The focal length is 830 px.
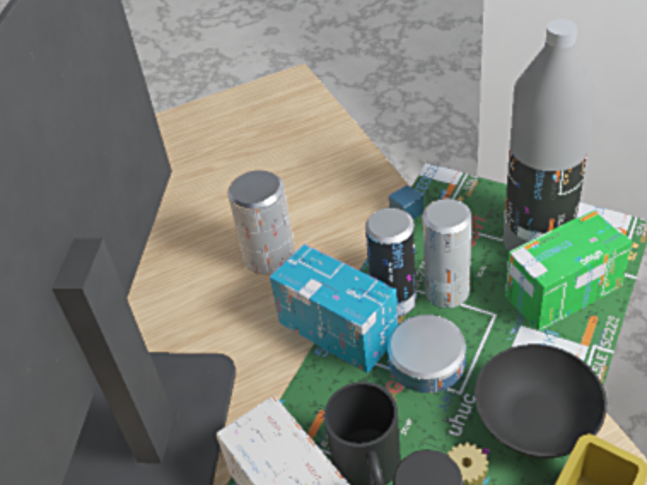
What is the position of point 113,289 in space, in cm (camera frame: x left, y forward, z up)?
(18.0, 73.4, -4.0)

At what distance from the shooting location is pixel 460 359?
885 mm

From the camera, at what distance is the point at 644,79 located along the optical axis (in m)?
1.652

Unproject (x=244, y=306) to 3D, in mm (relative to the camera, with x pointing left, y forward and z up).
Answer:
(93, 1011, -76)

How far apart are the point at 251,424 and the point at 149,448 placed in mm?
114

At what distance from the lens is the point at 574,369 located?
0.866m

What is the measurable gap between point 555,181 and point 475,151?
4.431ft

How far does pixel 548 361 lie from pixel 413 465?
267mm

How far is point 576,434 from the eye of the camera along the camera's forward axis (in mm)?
834

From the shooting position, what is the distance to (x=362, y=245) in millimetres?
1061

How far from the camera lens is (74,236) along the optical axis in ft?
2.353

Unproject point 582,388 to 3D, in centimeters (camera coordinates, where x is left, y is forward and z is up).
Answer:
(-27.1, 85.8, -15.2)

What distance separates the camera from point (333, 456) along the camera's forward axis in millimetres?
812

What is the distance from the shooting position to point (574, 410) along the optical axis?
0.856m

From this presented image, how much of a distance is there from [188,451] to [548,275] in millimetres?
420

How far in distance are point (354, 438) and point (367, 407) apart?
46mm

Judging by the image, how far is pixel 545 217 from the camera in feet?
3.105
